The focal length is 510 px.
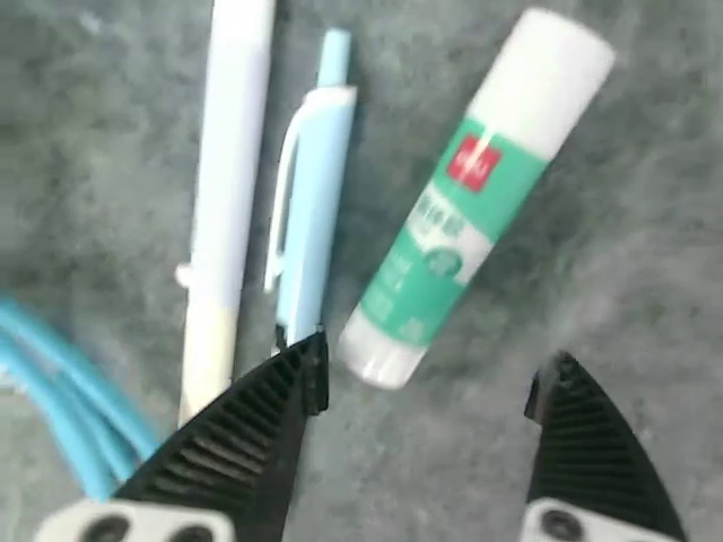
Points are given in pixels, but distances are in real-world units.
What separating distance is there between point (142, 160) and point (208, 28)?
3.5 centimetres

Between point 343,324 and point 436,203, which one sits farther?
point 343,324

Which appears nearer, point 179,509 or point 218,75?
point 179,509

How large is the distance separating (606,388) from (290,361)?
0.285 feet

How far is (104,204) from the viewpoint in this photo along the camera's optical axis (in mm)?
128

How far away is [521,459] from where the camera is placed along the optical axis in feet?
0.491

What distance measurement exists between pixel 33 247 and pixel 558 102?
132 millimetres

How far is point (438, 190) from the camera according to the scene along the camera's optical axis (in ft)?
0.362

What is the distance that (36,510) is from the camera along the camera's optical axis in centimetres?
16.2

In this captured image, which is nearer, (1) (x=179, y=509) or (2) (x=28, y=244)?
(1) (x=179, y=509)

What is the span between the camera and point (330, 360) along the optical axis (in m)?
0.141

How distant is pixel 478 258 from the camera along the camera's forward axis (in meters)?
0.113

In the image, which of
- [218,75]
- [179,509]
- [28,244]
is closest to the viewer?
[179,509]

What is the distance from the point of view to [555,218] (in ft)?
0.411

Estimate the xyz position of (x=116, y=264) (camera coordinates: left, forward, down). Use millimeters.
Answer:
(67, 133, -2)

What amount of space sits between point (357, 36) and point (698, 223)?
3.66 inches

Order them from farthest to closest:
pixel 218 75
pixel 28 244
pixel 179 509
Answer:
1. pixel 28 244
2. pixel 218 75
3. pixel 179 509

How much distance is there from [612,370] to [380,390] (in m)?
0.064

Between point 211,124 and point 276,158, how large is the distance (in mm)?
17

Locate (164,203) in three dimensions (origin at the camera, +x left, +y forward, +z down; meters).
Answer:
(0.052, 0.128, -0.017)

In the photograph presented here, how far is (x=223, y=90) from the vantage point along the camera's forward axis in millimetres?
111

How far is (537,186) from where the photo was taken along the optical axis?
0.123 m

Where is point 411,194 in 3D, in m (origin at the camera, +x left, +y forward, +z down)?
(-0.010, 0.125, -0.019)
